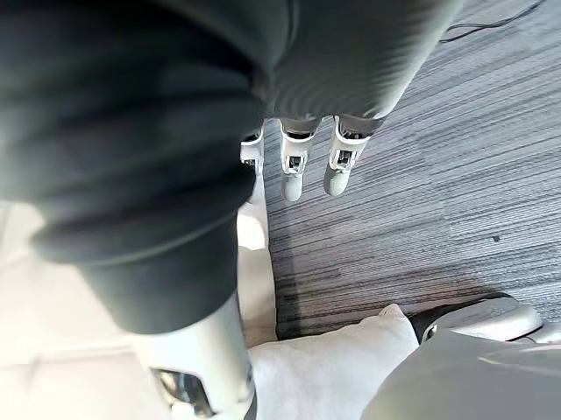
Q: Tell me how much more distant the spot at pixel (545, 200) is than the spot at pixel (165, 285). Give it in millimetres. No need to be exact.
A: The spot at pixel (545, 200) is 416 mm farther back.
Q: Is the spot at pixel (483, 205) at a shallower depth than the grey cushion near (332, 372)? Yes or no?
A: No.
Q: How far off is the spot at pixel (376, 239) from whoever took this picture? Give it in millimetres. No need to be exact.
A: 605 mm.
